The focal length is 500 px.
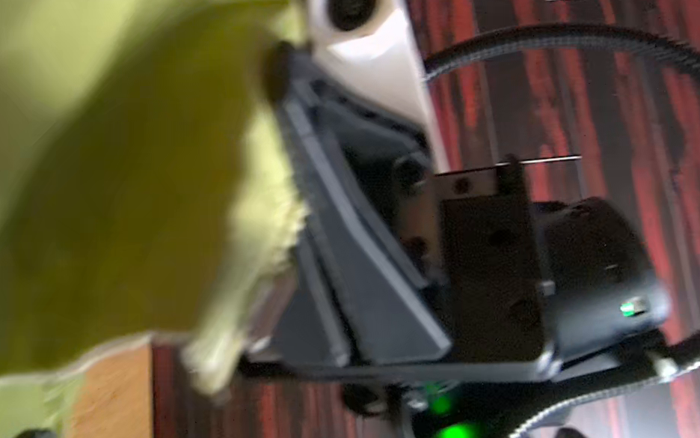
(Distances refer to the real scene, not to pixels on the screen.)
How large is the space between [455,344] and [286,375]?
0.186 feet

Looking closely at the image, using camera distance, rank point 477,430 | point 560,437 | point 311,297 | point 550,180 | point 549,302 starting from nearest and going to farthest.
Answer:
point 560,437
point 311,297
point 549,302
point 477,430
point 550,180

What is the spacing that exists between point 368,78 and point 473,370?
10.2cm

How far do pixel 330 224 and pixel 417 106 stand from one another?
0.316 ft

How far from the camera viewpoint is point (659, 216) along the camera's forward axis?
739mm

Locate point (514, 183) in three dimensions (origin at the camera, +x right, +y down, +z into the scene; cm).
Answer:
(5.1, -1.1, 16.7)

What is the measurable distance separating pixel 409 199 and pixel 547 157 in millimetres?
648

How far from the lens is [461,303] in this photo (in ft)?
0.471

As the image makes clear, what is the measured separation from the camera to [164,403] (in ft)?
2.206

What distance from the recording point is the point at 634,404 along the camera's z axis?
2.359 feet

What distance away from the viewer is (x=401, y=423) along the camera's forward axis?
7.89 inches

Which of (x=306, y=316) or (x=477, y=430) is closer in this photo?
(x=306, y=316)

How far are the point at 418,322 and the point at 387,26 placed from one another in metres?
0.104

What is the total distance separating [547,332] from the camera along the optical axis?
137 millimetres

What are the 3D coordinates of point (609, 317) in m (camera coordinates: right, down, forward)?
(0.096, 0.033, 0.206)

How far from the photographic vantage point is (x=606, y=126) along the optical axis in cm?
74.7

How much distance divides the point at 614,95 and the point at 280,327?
0.757 metres

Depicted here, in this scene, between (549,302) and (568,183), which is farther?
(568,183)

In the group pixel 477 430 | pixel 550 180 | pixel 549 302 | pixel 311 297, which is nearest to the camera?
pixel 311 297

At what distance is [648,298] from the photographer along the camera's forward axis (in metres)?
0.208

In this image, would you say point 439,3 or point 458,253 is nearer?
point 458,253

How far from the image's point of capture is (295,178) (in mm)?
99

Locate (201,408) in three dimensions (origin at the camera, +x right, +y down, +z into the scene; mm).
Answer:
(-201, 234, 677)
